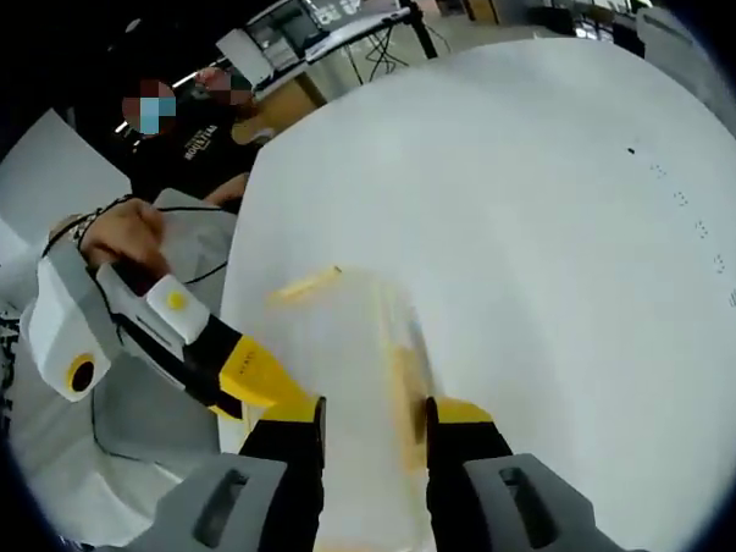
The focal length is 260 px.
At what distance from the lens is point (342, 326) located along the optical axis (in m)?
0.226

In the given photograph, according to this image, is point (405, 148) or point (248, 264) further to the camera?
point (248, 264)

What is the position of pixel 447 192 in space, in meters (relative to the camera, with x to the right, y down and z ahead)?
(0.079, -0.084, 0.242)

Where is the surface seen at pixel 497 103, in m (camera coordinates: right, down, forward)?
(0.185, -0.252, 0.277)

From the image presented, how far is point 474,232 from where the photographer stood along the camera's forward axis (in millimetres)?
209

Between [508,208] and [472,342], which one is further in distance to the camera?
[508,208]

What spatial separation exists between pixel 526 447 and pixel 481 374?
0.213 feet

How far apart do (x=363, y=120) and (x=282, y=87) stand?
1.554 meters

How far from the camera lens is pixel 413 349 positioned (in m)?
0.188

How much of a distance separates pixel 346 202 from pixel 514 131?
22.9 cm

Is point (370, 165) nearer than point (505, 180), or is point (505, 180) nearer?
point (505, 180)

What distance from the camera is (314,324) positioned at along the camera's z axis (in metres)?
0.242

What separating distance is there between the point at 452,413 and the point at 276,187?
43.3cm

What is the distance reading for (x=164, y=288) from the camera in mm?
86

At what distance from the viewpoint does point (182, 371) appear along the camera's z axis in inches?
5.19

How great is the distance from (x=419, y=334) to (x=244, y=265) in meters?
0.277

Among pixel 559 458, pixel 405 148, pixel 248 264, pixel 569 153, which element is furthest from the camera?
pixel 248 264

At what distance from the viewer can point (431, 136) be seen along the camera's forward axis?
29.5 cm

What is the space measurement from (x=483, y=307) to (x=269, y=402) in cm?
15.6

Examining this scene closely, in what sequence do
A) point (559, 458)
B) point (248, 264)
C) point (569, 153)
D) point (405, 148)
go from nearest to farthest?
point (559, 458) → point (569, 153) → point (405, 148) → point (248, 264)

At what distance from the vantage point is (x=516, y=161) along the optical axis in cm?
22.0

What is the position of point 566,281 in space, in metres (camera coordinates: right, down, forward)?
(0.151, 0.003, 0.154)

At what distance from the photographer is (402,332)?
19.8 centimetres
